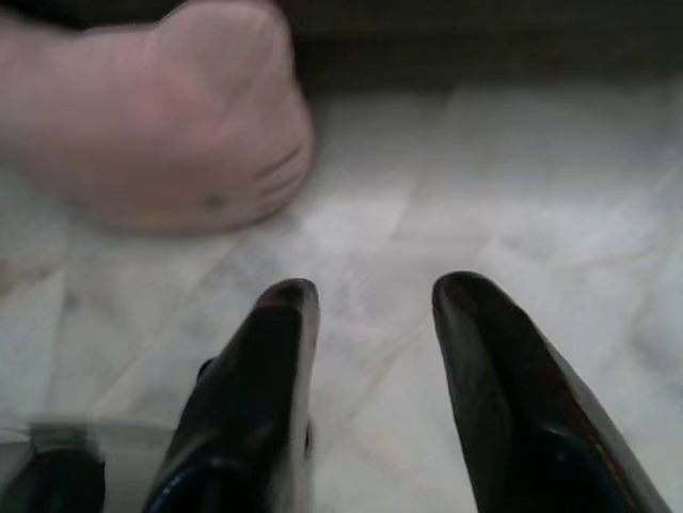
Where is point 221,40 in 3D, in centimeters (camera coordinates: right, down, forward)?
(-12.6, -21.7, 45.0)

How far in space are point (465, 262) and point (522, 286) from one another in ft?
0.303

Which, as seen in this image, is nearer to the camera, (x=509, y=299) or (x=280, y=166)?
(x=509, y=299)

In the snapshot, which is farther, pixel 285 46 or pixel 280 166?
pixel 280 166

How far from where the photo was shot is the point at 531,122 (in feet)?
2.669

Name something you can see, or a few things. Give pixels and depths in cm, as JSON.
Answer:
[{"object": "pink pillow", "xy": [160, 119], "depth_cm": 49.0}]

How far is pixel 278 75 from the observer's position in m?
0.512

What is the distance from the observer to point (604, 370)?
614 mm

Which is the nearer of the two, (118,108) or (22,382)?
(118,108)

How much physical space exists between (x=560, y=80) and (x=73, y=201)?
3.016 feet

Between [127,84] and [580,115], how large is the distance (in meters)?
0.771

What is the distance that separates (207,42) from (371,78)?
448mm

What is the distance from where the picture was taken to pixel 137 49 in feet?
1.489

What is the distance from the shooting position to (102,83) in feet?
1.526

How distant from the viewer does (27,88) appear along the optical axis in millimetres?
469

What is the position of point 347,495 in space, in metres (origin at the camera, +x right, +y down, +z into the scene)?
(0.008, 0.344, 0.598)

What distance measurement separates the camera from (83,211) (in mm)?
812

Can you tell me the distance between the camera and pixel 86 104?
475 mm
